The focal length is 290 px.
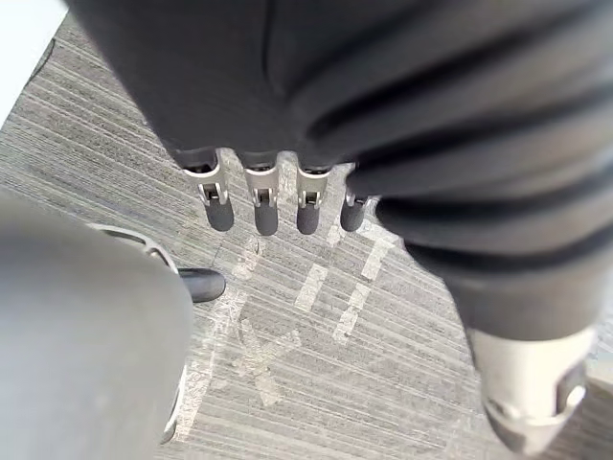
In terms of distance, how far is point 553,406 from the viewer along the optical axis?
0.354 feet

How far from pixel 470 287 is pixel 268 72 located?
0.07 metres

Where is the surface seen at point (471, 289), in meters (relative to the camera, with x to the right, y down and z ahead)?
(0.042, 0.014, 0.078)

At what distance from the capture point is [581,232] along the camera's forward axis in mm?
60

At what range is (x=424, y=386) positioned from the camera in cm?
80.2

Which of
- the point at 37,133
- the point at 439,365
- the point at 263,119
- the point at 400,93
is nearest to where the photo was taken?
the point at 400,93

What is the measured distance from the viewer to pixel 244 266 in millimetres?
657

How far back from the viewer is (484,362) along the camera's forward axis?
0.10 m

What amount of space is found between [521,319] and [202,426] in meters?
0.76

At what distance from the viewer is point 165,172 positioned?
62.8 cm

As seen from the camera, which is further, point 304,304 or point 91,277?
point 304,304

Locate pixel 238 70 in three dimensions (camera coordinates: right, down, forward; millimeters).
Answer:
(-17, -36, 63)

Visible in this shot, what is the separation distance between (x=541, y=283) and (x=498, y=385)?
0.06 metres

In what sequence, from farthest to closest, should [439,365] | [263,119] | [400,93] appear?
[439,365] → [263,119] → [400,93]

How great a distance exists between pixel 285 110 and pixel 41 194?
72.9 centimetres

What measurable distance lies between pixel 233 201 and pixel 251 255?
12.6 centimetres

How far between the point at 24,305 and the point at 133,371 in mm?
62

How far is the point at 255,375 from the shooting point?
67.4 centimetres

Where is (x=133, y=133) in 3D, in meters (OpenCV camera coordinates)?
(-0.384, -0.221, 0.612)

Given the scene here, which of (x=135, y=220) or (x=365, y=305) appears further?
(x=365, y=305)

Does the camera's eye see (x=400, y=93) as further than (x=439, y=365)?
No

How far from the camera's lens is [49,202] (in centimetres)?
57.0

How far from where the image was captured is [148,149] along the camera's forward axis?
2.033 ft
